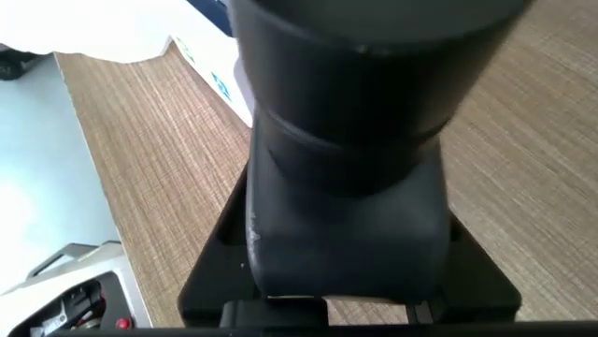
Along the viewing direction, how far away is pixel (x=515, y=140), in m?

Roughly 0.156 meters from the viewpoint.

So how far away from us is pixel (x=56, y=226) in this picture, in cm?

107.8 centimeters.

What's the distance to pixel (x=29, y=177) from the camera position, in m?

Roughly 1.187 meters from the viewpoint.

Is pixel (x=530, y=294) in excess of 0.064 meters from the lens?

Yep

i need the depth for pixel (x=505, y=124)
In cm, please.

About 16.0 centimeters.

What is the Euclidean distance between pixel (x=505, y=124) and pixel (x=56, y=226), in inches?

Best guess: 53.7 inches.

